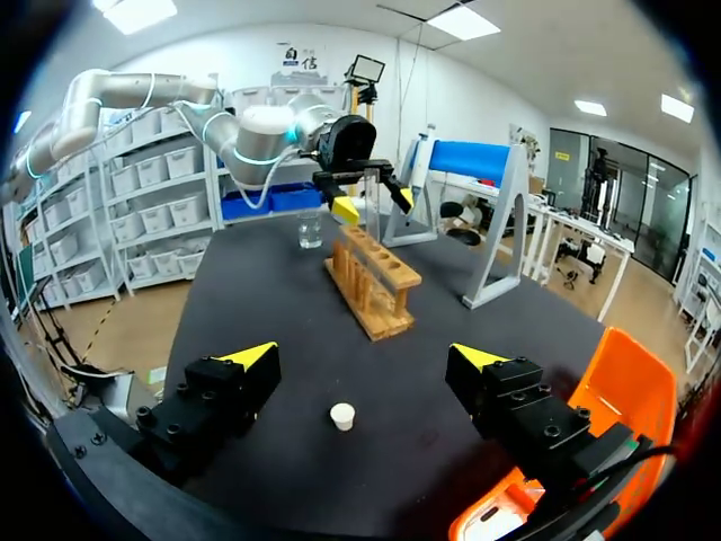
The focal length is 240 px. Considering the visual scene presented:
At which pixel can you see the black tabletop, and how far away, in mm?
(281, 294), 401 mm

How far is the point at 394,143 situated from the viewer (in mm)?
2563

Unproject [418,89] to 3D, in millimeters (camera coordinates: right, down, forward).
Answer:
(673, -2206, 2378)

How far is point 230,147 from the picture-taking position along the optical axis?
1.324ft

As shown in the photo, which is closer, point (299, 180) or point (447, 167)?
point (447, 167)

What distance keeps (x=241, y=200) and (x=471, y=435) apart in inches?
76.73

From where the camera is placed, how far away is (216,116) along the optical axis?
0.419 m

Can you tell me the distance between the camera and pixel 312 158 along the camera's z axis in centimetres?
37.2

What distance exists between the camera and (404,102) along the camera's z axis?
239.2 centimetres

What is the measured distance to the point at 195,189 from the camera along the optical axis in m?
1.814

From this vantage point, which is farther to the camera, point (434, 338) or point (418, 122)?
point (418, 122)

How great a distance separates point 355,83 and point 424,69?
5.166 ft

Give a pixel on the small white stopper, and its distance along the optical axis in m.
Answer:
(343,416), 0.181 m

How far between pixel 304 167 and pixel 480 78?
3145 mm

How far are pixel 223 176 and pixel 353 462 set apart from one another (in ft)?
8.039

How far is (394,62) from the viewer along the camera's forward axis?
6.904 ft

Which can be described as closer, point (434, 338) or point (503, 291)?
point (434, 338)

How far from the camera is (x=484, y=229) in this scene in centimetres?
323.5

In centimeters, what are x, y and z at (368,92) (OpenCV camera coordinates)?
(3.1, -154.0, 175.3)
